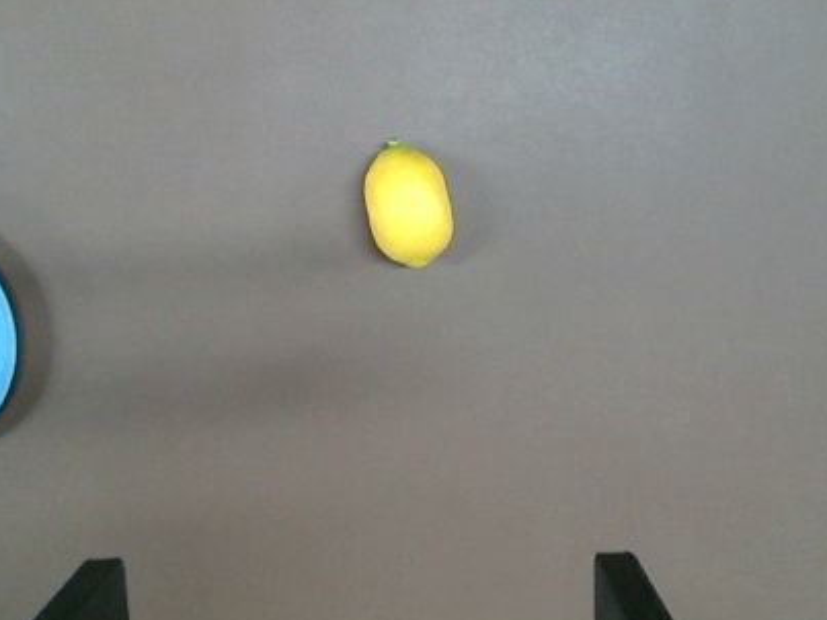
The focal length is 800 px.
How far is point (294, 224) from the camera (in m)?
0.61
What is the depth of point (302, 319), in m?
0.62
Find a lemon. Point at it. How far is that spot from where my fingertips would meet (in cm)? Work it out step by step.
Where the fingertips would meet: at (363, 565), depth ≈ 16.4 cm
Lemon: at (407, 202), depth ≈ 55.1 cm
Forward = object depth - fingertip depth = 55.1 - 16.4 = 38.7 cm
Right of the fingertips ≈ 0.5 cm
Down from the fingertips ≈ -11.1 cm
Straight-line distance = √(forward² + right² + down²) = √(38.7² + 0.5² + (-11.1)²) = 40.3 cm
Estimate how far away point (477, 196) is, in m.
0.61
